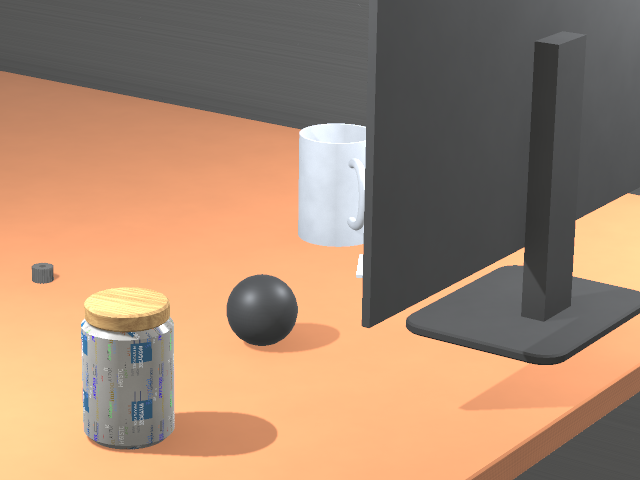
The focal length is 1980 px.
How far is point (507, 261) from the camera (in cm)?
209.6
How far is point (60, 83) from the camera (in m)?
2.81
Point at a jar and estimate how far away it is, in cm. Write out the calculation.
Pixel: (128, 368)
Edge pixels: (126, 287), (129, 449)
Apparent size = √((129 − 126)² + (449 − 287)²) = 162 px
Physical size ≈ 13.4 cm
Depth = focal length × physical size / apparent size = 1980 × 13.4 / 162 = 163.8 cm
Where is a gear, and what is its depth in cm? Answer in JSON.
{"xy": [42, 273], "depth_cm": 200.4}
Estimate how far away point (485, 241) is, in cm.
182.2
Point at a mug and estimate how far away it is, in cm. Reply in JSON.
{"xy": [332, 184], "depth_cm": 211.2}
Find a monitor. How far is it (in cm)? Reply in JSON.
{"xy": [497, 167], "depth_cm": 181.4}
